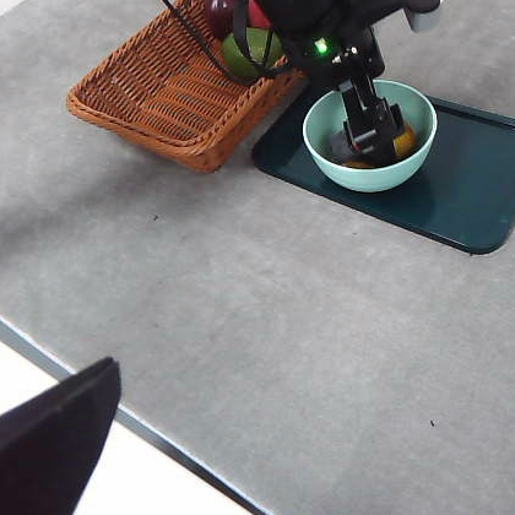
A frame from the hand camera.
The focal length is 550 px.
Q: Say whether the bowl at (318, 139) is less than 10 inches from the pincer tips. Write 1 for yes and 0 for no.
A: 0
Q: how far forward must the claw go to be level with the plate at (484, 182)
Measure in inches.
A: 15.4 inches.
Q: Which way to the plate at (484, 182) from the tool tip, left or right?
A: Going by the photo, right.
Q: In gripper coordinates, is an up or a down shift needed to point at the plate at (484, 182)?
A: It's down in the gripper's frame.
